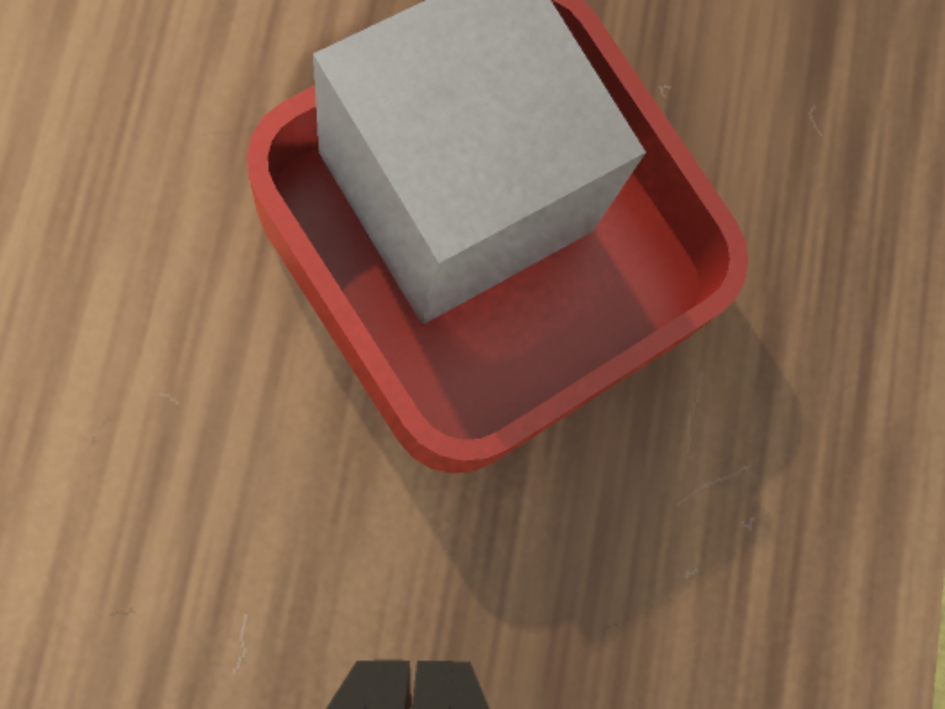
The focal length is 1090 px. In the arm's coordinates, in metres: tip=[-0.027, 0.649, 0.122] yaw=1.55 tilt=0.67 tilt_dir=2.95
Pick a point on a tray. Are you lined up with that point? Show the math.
Tray: at (523, 314)
Going straight down, the gripper lands at: (370, 627)
Error right in the picture ≈ 0.039 m
Error up in the picture ≈ 0.086 m
Picture right, in the arm's axes = (cos(yaw), sin(yaw)) = (cos(1.55), sin(1.55)) = (0.021, 1.000)
Picture up, in the arm's axes = (-sin(yaw), cos(yaw)) = (-1.000, 0.021)
Move = error right · picture right + error up · picture up = 0.039 · (0.021, 1.000) + 0.086 · (-1.000, 0.021) = (-0.085, 0.041) m
New position = tip + move = (-0.027, 0.649) + (-0.085, 0.041) = (-0.112, 0.690) m
Length of the move = √((-0.085)² + 0.041²) = 0.094 m
Lined up (within 0.02 m)? 0.094 ≥ 0.02, so no
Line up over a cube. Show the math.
Cube: at (471, 136)
Going straight down, the gripper lands at: (370, 627)
Error right in the picture ≈ 0.018 m
Error up in the picture ≈ 0.111 m
Picture right, in the arm's axes = (cos(yaw), sin(yaw)) = (cos(1.55), sin(1.55)) = (0.021, 1.000)
Picture up, in the arm's axes = (-sin(yaw), cos(yaw)) = (-1.000, 0.021)
Move = error right · picture right + error up · picture up = 0.018 · (0.021, 1.000) + 0.111 · (-1.000, 0.021) = (-0.111, 0.020) m
New position = tip + move = (-0.027, 0.649) + (-0.111, 0.020) = (-0.138, 0.669) m
Length of the move = √((-0.111)² + 0.020²) = 0.113 m
Lined up before moving (within 0.02 m)? 0.113 ≥ 0.02, so no
